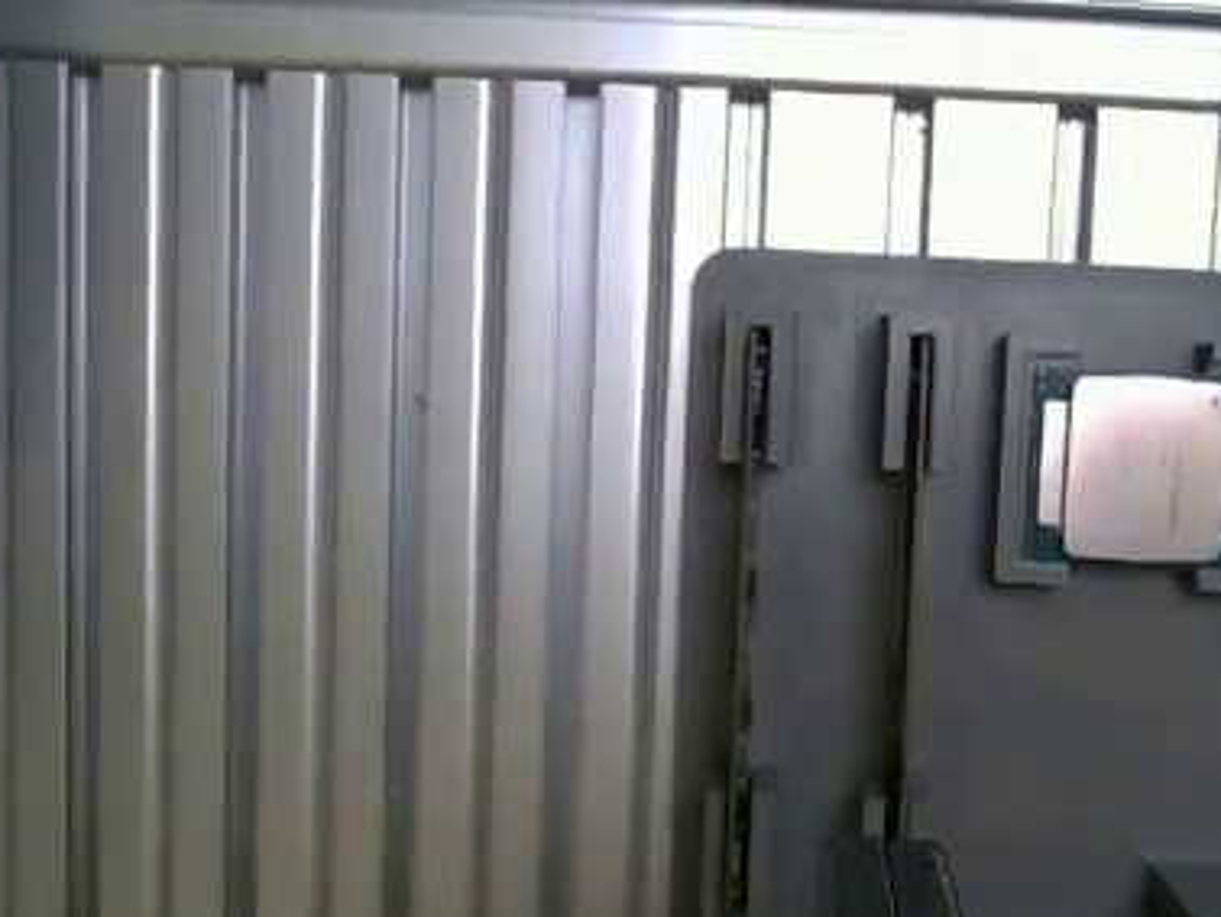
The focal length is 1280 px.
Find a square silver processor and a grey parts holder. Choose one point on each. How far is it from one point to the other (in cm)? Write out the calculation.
Square silver processor: at (1148, 445), depth ~ 29.0 cm
Grey parts holder: at (1118, 720), depth ~ 30.9 cm
Gap in the image plane ~ 6.6 cm
Depth gap = 30.9 - 29.0 = 1.9 cm
Distance = sqrt(gap in the image plane**2 + depth gap**2) = sqrt(6.6**2 + 1.9**2) = 6.9 cm
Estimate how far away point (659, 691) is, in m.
0.32
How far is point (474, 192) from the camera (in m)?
0.31
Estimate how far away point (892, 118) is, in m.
0.31
